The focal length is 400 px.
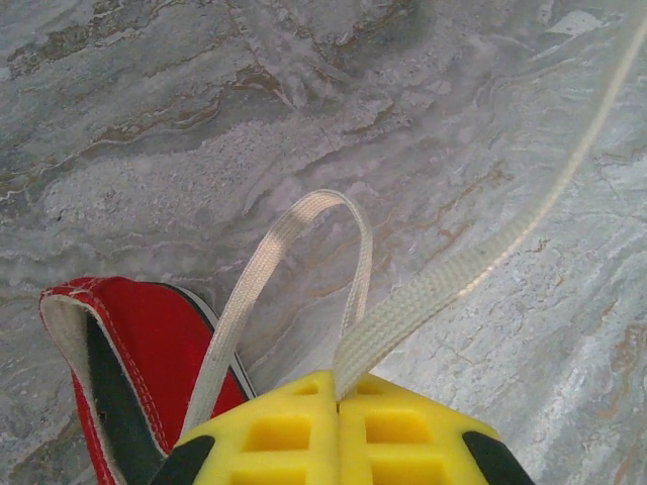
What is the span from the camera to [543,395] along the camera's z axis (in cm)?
19.9

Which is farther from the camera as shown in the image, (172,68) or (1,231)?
(172,68)

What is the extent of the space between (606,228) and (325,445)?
232mm

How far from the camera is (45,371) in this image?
0.211 metres

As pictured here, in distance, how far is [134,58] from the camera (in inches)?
10.86

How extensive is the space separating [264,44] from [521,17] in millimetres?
181

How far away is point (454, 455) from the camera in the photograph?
5.8cm

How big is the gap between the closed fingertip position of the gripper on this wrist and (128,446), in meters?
0.107

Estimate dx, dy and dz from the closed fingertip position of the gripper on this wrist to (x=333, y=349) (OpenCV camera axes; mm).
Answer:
(1, 21, 117)

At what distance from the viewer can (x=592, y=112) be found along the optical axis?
0.819 feet

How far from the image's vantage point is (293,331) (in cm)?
21.3

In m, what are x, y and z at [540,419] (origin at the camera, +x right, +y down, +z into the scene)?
(0.106, 0.088, 0.196)

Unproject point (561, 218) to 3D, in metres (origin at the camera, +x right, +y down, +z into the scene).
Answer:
(0.135, -0.014, 0.228)

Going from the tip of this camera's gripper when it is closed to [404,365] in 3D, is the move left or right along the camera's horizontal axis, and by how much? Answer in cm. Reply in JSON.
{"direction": "right", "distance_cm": 3.8}

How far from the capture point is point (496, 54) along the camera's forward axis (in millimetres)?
266

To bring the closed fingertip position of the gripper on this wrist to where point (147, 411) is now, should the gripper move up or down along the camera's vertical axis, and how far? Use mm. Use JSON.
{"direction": "down", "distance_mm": 33}

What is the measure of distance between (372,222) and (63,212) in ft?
0.617

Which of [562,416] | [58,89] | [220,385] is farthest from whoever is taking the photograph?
[58,89]

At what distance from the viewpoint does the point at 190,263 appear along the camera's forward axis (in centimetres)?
22.8

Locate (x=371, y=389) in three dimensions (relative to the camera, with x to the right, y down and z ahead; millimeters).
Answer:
(9, 30, 80)

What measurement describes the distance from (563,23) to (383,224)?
0.198 m

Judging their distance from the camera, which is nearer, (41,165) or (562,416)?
(562,416)

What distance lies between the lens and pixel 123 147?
253 mm

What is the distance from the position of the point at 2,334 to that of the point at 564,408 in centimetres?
30.2

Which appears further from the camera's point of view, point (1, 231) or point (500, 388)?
point (1, 231)

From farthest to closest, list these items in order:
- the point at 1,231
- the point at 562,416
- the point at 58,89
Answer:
1. the point at 58,89
2. the point at 1,231
3. the point at 562,416

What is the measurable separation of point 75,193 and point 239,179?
0.103 m
